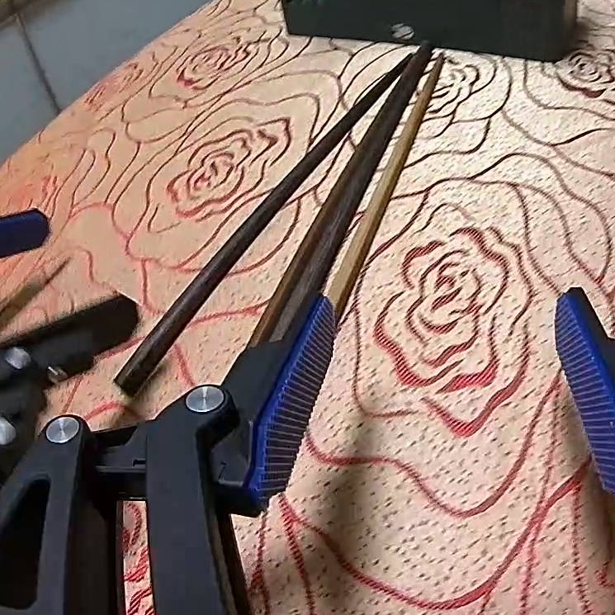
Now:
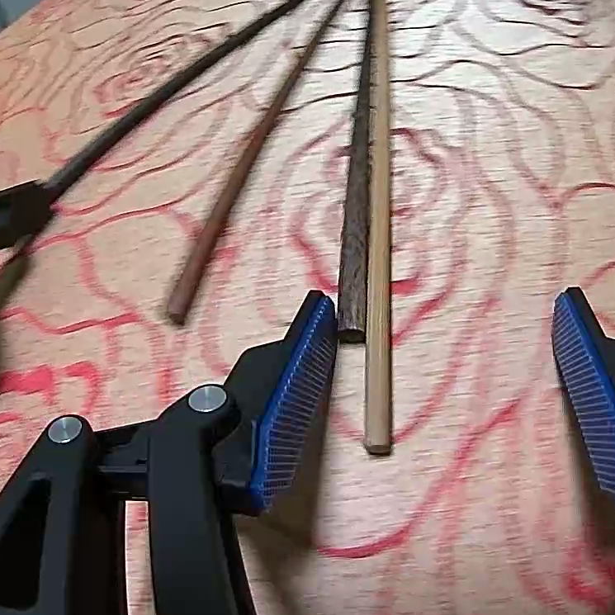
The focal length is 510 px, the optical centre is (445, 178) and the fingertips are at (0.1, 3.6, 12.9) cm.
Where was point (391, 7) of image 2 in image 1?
[443, 99]
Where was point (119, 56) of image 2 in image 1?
[184, 152]
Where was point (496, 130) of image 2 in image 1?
[551, 225]
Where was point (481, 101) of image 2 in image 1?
[535, 196]
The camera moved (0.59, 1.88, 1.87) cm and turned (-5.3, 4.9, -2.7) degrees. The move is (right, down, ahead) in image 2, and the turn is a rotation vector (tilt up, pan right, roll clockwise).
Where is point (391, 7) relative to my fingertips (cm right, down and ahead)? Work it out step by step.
Same point in image 1: (443, 99)
Lens distortion: too large to triangulate
Estimated depth ≈ 25.0 cm
Right of the camera ≈ -2.8 cm
Down from the camera ≈ -8.7 cm
From the fingertips = (right, down, depth) - fingertips = (-2.8, -8.7, 25.0) - (0.1, 3.6, 12.9) = (-2.9, -12.3, 12.1) cm
Between the fingers? no
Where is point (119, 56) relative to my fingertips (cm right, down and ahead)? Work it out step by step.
Same point in image 1: (184, 152)
Lens distortion: too large to triangulate
Estimated depth ≈ 22.0 cm
Right of the camera ≈ -17.0 cm
Down from the camera ≈ -6.3 cm
From the fingertips = (right, down, depth) - fingertips = (-17.0, -6.3, 22.0) - (0.1, 3.6, 12.9) = (-17.1, -9.9, 9.1) cm
Between the fingers? no
